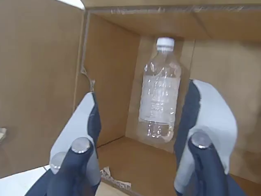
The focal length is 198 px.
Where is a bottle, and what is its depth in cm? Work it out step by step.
Position in the image: (158, 92)
Opposite edges: (153, 139), (167, 37)
Size in pixels = sqrt((167 - 153)^2 + (139 - 37)^2) = 103 px
Physical size ≈ 17.9 cm
Distance from the camera = focal length * physical size / size in pixels = 198 * 17.9 / 103 = 34.4 cm
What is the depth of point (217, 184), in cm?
7.1
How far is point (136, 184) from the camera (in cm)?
26.9
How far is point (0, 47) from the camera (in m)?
0.205
